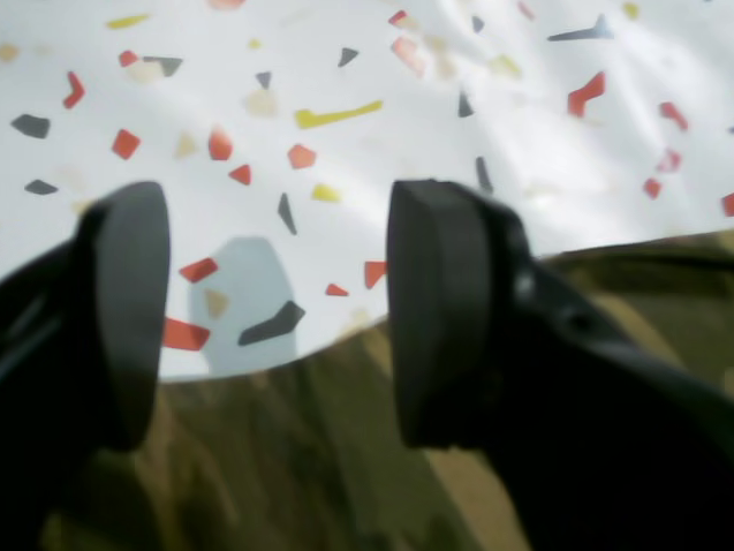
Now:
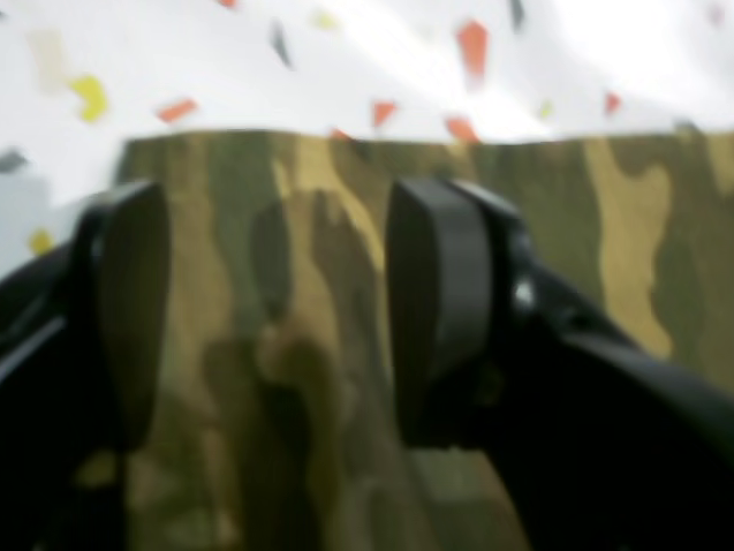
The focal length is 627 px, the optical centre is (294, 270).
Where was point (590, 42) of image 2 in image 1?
[547, 209]
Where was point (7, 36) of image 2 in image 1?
[58, 206]
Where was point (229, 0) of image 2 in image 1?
[244, 177]
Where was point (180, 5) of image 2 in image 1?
[202, 180]
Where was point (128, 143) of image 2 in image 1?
hidden
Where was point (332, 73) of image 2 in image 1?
[330, 237]
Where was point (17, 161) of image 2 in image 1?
hidden
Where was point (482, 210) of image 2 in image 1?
on the gripper
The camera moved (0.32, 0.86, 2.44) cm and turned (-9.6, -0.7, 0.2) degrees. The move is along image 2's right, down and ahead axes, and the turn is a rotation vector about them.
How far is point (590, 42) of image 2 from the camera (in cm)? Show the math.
In image 1: (547, 209)
Lens distortion: small
Corrected for the turn = (547, 209) rotated by (9.6, 0.7, -0.2) degrees = (564, 99)
Parallax in y = 99 - 42 = 57 px
Pixels from centre = 99 - 270 = -171 px
Depth = (focal length × move down - pixels from centre × move ahead) / parallax = (627 × 0.86 - (-171) × 2.44) / 57 = (539.22 - (-417.24)) / 57 = 956.46 / 57 = 16.8 cm
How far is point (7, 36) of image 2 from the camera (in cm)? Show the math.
In image 1: (58, 206)
Lens distortion: small
Corrected for the turn = (58, 206) rotated by (9.6, 0.7, -0.2) degrees = (59, 98)
Parallax in y = 98 - 36 = 62 px
Pixels from centre = 98 - 270 = -172 px
Depth = (focal length × move down - pixels from centre × move ahead) / parallax = (627 × 0.86 - (-172) × 2.44) / 62 = (539.22 - (-419.68)) / 62 = 958.9 / 62 = 15.5 cm
